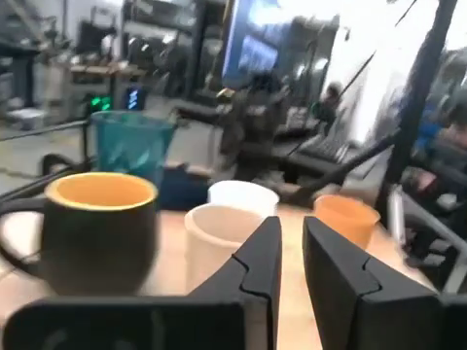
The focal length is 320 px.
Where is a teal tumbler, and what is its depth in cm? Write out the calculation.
Pixel: (135, 136)
Endpoints: (97, 137), (166, 155)
Size in pixels = sqrt((166 - 97)**2 + (155 - 137)**2) = 71 px
Physical size ~ 7.7 cm
Depth = focal length * physical size / size in pixels = 320 * 7.7 / 71 = 34.7 cm
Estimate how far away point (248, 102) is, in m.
0.60
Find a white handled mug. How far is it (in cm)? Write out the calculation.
Pixel: (240, 194)
Endpoints: (210, 187), (276, 205)
Size in pixels = sqrt((276 - 210)**2 + (205 - 187)**2) = 68 px
Physical size ~ 8.6 cm
Depth = focal length * physical size / size in pixels = 320 * 8.6 / 68 = 40.5 cm
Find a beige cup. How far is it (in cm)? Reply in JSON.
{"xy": [221, 225], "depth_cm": 31.6}
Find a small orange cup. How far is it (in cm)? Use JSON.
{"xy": [334, 215], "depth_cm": 36.7}
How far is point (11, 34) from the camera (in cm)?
394.9
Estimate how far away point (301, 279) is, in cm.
41.1
